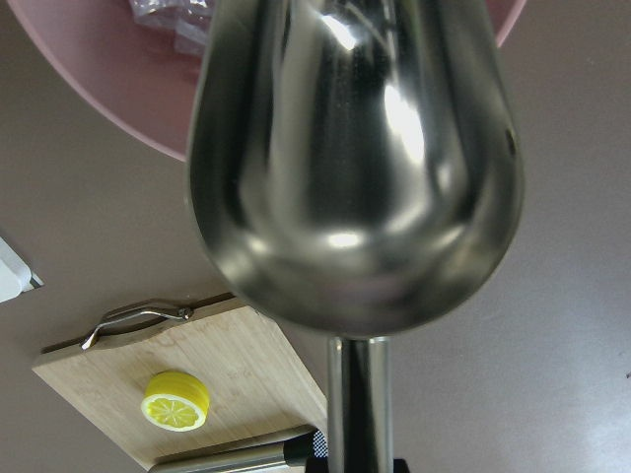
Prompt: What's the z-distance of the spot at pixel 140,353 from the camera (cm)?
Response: Somewhere near 40.3 cm.

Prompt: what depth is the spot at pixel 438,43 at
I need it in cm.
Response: Somewhere near 11.8 cm.

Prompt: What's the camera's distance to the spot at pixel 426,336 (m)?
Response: The camera is 0.395 m from the spot at pixel 426,336.

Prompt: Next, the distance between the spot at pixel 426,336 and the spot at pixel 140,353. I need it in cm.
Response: About 25.1 cm apart.

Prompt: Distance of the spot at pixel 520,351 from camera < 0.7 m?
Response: yes

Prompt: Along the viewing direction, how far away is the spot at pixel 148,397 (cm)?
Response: The depth is 40.5 cm.

